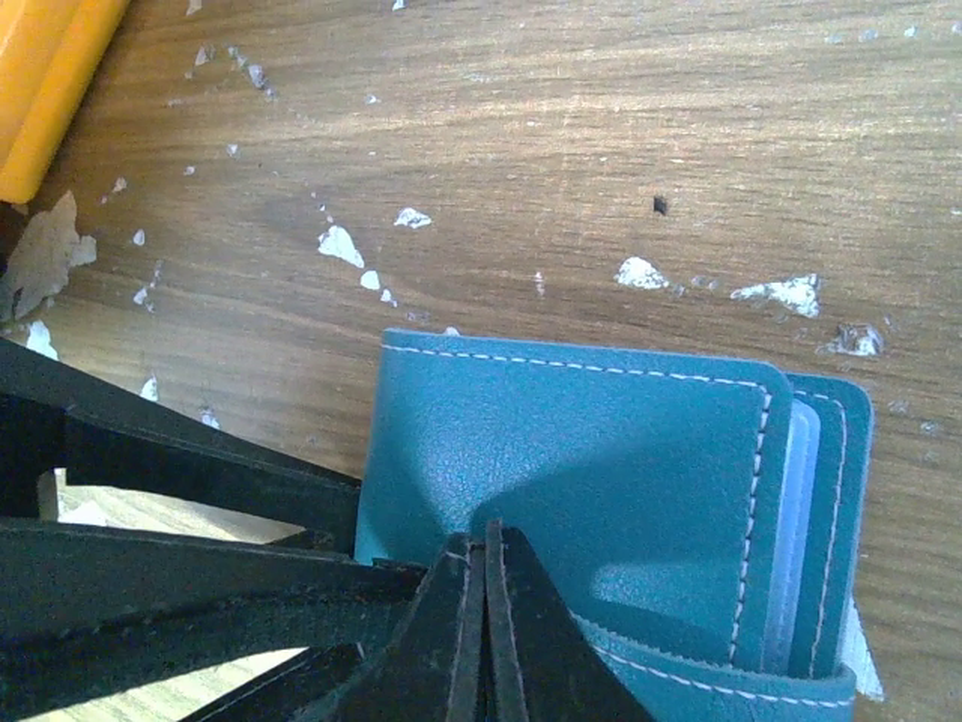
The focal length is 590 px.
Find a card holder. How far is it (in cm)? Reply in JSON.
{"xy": [642, 467], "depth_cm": 8.6}
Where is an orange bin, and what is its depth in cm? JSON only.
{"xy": [54, 41], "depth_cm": 14.5}
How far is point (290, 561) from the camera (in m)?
0.08
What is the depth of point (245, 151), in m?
0.14
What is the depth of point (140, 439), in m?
0.09
